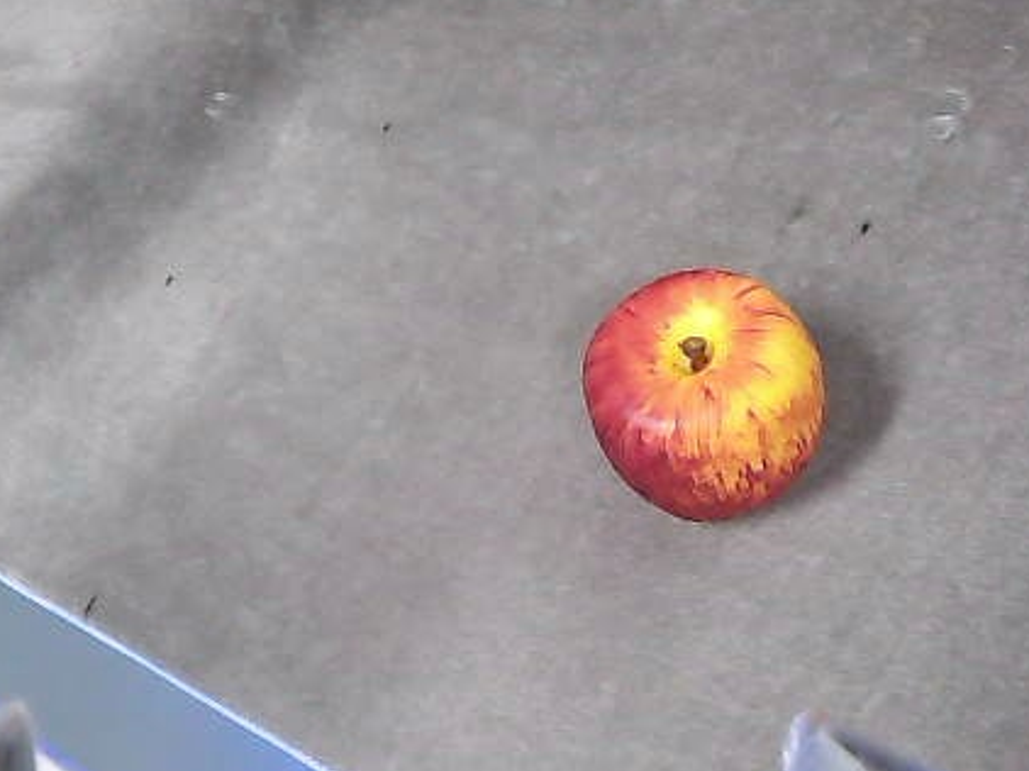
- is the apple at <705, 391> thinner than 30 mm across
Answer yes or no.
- no
